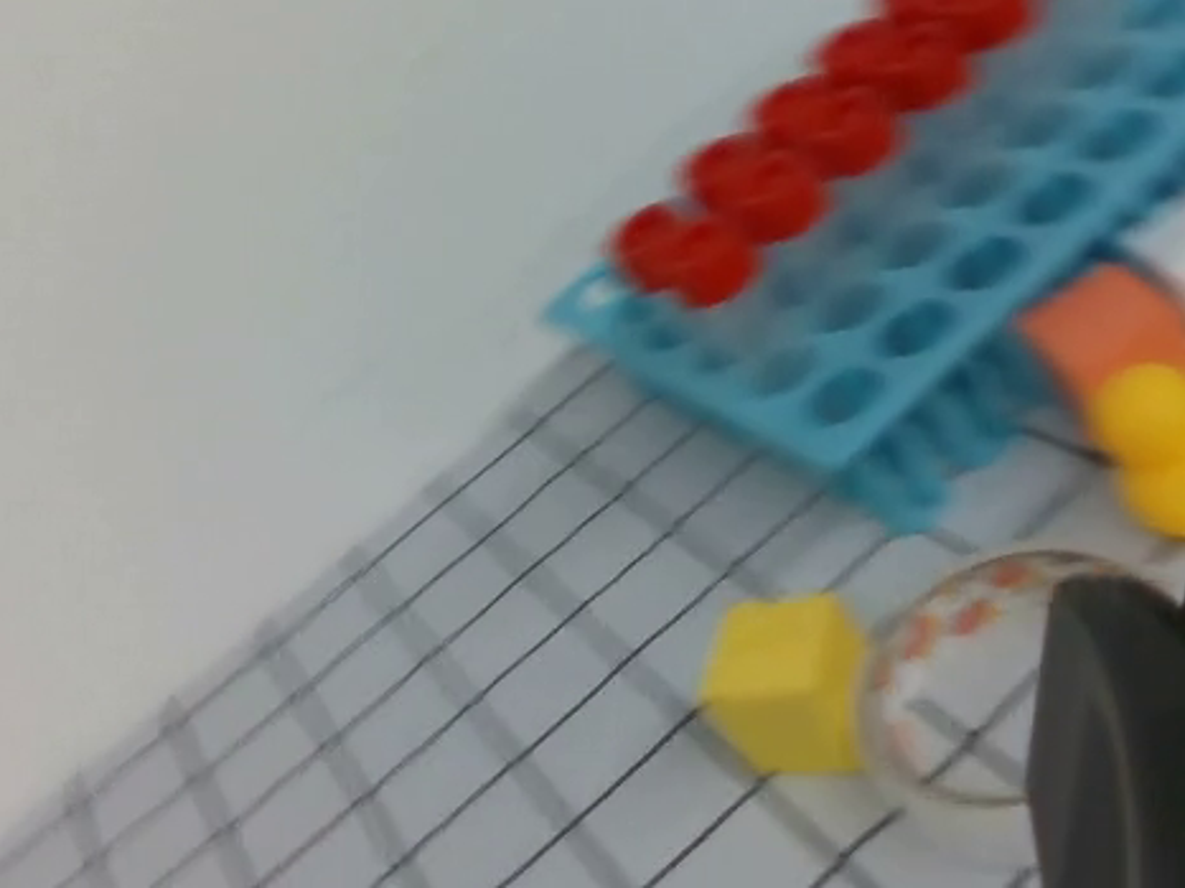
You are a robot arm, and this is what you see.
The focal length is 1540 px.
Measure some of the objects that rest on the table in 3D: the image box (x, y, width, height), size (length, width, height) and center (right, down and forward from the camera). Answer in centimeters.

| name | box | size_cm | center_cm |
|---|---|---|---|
| yellow cube | [699, 595, 168, 179] | [3.7, 3.3, 3.6] | [5.7, 6.9, 43.5] |

